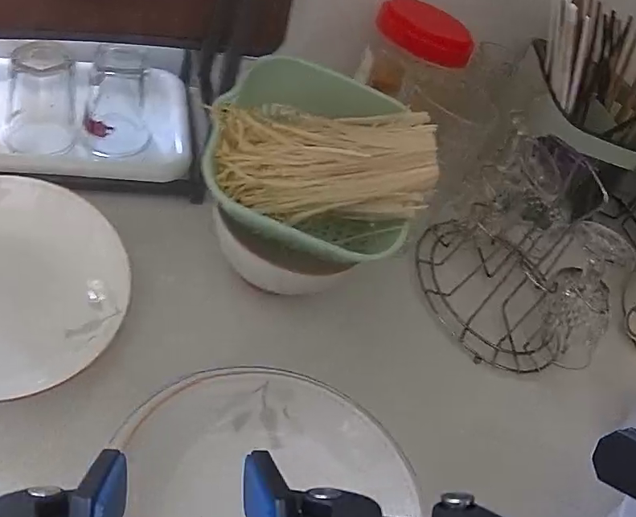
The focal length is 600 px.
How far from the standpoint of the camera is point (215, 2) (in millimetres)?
448

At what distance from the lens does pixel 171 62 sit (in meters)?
0.560

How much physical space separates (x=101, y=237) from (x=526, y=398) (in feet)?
1.220

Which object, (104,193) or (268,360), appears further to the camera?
(104,193)

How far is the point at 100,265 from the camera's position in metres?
0.397

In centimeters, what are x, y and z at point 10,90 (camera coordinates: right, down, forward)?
(-24.2, -14.4, 43.4)

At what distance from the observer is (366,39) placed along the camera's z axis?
580 mm

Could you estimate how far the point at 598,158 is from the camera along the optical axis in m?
0.599

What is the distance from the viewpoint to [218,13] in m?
0.452

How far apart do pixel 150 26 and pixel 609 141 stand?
18.22 inches

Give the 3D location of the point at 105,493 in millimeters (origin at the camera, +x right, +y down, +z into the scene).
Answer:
(-39, 44, 102)

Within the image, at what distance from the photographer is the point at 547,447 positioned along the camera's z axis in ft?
1.550

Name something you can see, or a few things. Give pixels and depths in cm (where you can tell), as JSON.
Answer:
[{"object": "white bowl", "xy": [270, 271], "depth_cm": 40.3}, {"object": "glass rack", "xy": [28, 163]}]

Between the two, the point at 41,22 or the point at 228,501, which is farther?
the point at 41,22

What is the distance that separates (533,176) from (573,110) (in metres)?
0.124

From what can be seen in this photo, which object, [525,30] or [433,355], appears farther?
[525,30]

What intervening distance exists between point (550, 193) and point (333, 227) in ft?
0.695

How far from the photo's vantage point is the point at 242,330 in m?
0.432
